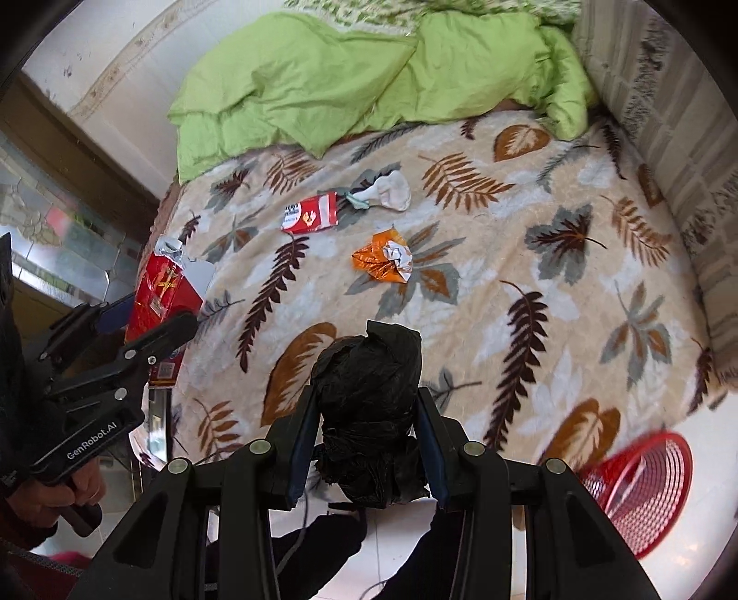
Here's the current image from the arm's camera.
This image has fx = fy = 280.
The real-world distance between the spot at pixel (511, 424) and the spot at pixel (427, 354) is approximately 14 cm.
The segment joining the spot at pixel (568, 376) and the spot at pixel (188, 433) has a length of 57 cm.
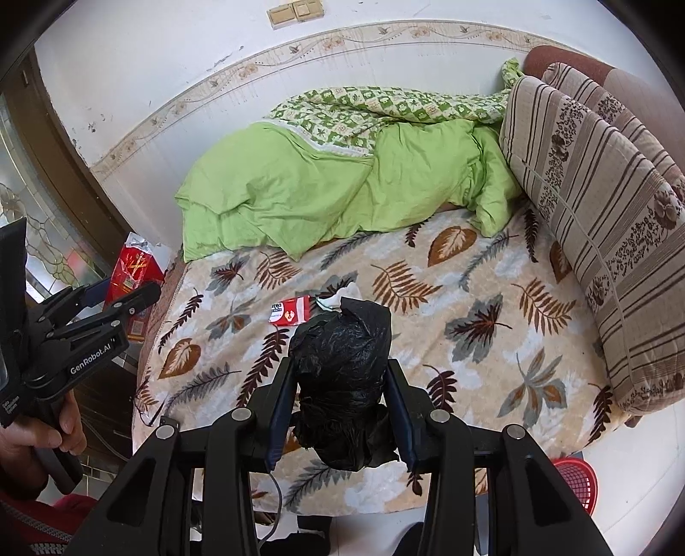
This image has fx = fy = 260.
The real-world distance between the spot at pixel (242, 135) and the spot at pixel (396, 376) is approximately 84 cm.
The segment joining the spot at pixel (529, 308) and the spot at pixel (270, 368) has a length of 59 cm.
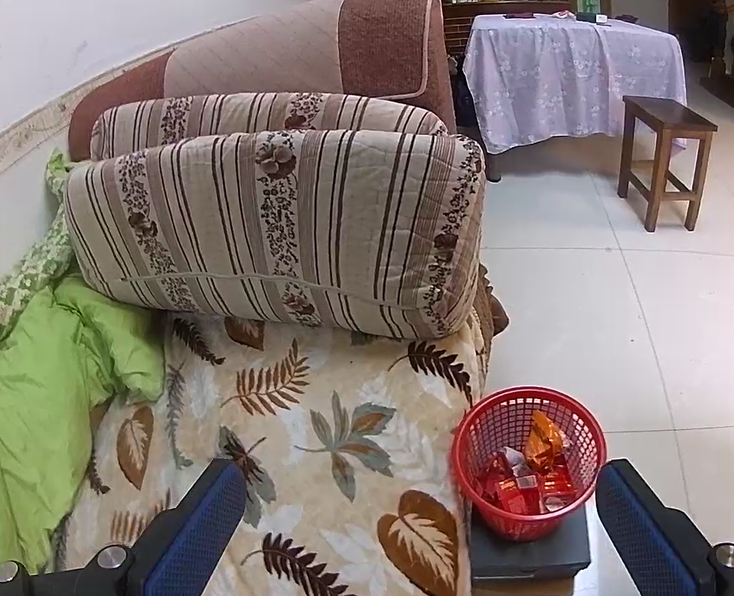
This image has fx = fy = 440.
The real-world distance between the spot at pixel (583, 387) and the spot at pixel (335, 229) is approximately 82 cm.
The segment joining the spot at pixel (219, 231) and the spot at pixel (732, 83) has a length of 519 cm.
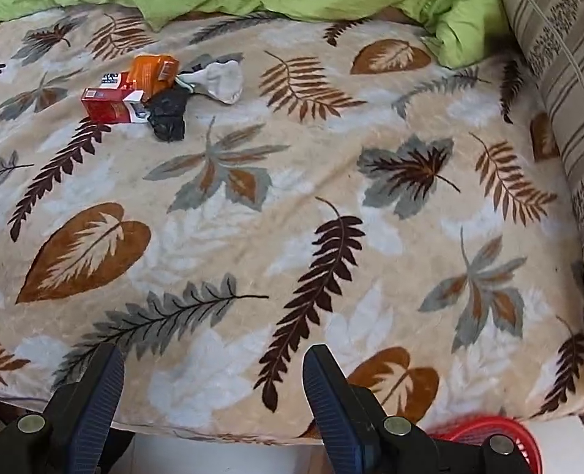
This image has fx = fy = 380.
The real-world distance between the spot at pixel (335, 164) and the spot at pixel (512, 213) is approximately 27 cm.
The segment joining the spot at pixel (32, 266) and the spot at pixel (11, 102) has a length of 34 cm.
